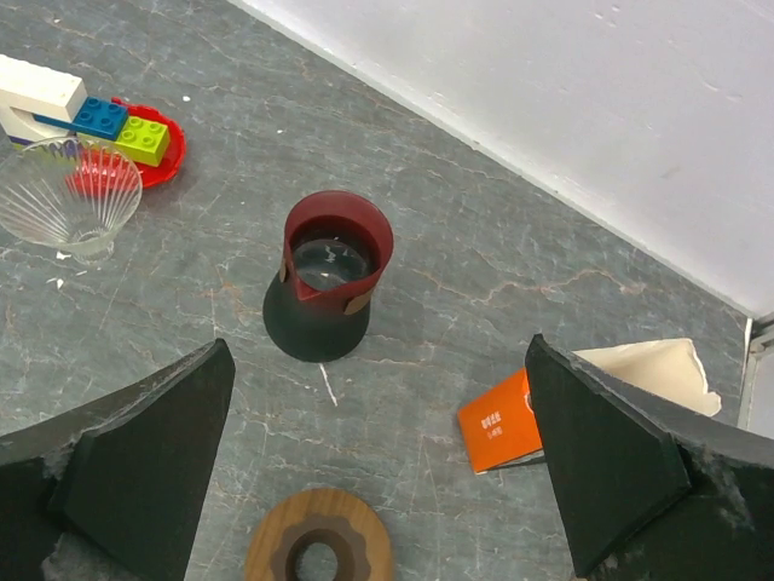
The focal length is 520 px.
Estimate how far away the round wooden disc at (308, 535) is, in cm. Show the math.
True span ≈ 9.2 cm
Opposite edges: (253, 535), (387, 535)
Apparent span = 387 - 253 = 134 px
Distance from the camera = focal length · true span / apparent span = 520 · 9.2 / 134 = 35.7 cm
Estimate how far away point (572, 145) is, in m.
0.558
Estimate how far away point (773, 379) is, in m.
0.548
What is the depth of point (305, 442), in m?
0.407
